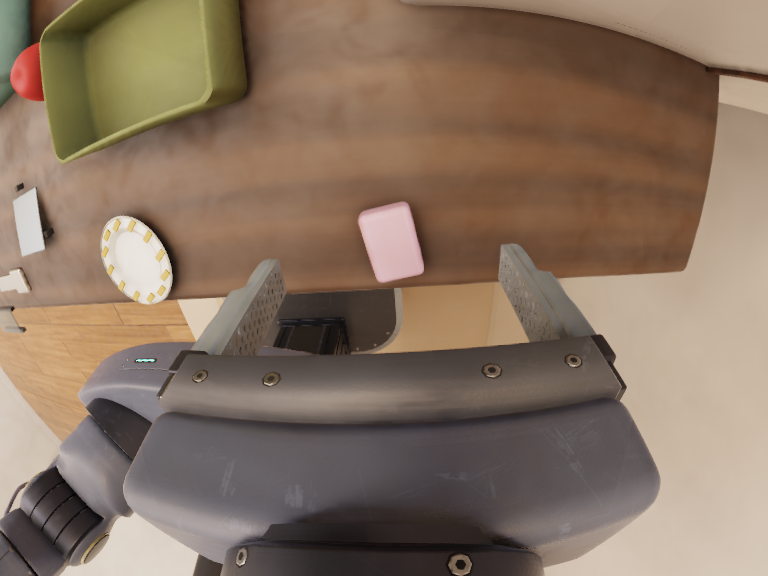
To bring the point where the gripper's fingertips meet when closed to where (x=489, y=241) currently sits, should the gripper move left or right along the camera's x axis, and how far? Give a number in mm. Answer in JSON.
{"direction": "right", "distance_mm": 63}

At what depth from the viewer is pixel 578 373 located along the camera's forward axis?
0.212 feet

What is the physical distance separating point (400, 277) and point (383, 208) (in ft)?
0.141

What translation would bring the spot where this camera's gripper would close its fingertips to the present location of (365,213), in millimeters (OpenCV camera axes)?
(-13, -32, 19)

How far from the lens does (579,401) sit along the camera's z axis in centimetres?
6.0

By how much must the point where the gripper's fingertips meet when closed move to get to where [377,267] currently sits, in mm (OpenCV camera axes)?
(-7, -2, 32)

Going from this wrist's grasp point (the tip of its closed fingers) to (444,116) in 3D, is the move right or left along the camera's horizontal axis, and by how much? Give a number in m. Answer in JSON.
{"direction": "right", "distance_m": 0.030}

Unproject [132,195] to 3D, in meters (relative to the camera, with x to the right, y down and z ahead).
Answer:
(-0.180, -0.066, 0.183)

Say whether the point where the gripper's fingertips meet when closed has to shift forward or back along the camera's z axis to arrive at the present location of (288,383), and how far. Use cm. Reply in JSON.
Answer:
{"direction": "back", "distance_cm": 9.2}

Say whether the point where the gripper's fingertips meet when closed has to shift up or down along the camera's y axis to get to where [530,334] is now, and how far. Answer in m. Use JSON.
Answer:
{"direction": "down", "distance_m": 0.028}

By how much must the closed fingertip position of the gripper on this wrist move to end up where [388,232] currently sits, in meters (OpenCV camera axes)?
(0.000, -0.021, 0.020)

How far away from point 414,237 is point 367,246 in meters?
0.027

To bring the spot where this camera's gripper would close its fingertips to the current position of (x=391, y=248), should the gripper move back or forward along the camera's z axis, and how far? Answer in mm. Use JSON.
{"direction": "forward", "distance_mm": 25}

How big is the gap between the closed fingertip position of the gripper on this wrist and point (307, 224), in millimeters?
66

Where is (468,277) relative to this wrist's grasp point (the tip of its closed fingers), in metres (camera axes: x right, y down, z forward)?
(0.053, 0.003, 0.050)

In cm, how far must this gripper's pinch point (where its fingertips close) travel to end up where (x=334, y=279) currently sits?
6.4

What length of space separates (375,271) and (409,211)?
1.66 inches

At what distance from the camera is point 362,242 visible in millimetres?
202

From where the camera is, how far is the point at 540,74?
14.3 cm

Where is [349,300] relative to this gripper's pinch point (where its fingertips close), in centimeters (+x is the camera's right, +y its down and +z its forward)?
(-8.7, 4.0, 64.3)
